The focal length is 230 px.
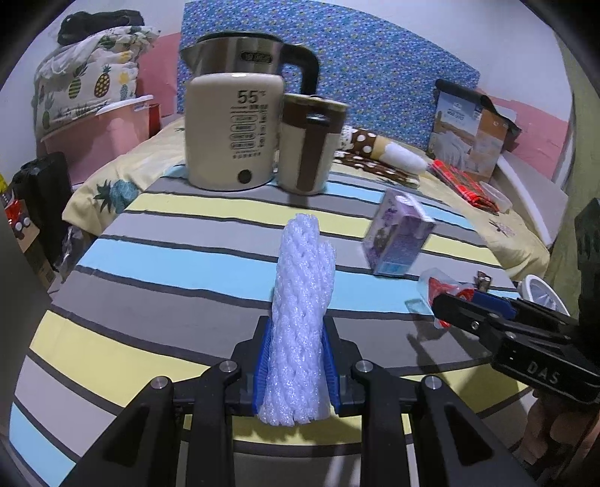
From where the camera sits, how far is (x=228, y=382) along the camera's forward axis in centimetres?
7.0

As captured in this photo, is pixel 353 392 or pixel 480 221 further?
pixel 480 221

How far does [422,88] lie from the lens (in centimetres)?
98.2

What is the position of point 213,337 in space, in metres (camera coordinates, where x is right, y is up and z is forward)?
(-0.056, -0.049, 0.141)

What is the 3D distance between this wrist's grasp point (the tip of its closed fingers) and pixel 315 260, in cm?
4.0

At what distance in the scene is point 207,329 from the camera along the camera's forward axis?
0.144 m

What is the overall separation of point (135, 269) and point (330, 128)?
0.258 meters

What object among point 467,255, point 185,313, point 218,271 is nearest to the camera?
point 185,313

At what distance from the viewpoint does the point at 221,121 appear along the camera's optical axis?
0.224m

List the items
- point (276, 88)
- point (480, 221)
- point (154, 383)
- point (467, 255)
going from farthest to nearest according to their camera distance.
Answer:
point (480, 221), point (467, 255), point (276, 88), point (154, 383)

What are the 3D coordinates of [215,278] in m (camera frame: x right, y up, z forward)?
(-0.066, -0.013, 0.178)

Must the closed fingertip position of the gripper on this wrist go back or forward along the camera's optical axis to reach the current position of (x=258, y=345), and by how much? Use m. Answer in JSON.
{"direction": "back", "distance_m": 0.042}

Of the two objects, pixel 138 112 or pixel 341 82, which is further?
pixel 341 82

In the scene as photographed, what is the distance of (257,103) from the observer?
0.729 feet

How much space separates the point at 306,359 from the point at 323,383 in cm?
1.5

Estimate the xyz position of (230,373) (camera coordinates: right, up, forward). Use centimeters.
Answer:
(-2.3, -3.9, 7.2)

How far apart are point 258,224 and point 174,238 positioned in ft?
0.294

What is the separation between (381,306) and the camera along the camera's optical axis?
186 millimetres

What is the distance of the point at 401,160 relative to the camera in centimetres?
63.6

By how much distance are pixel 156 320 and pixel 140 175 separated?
46.5cm

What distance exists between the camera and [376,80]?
3.231 ft

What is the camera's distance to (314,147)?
0.228 metres

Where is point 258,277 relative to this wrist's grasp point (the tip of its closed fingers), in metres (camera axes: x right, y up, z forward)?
(-0.031, 0.023, 0.057)

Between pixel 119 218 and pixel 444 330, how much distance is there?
0.368m

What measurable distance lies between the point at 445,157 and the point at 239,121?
1373 millimetres

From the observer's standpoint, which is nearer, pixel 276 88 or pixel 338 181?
pixel 276 88

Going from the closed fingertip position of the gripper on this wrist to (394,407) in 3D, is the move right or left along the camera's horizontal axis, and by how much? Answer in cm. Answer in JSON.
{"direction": "right", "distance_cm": 2.9}
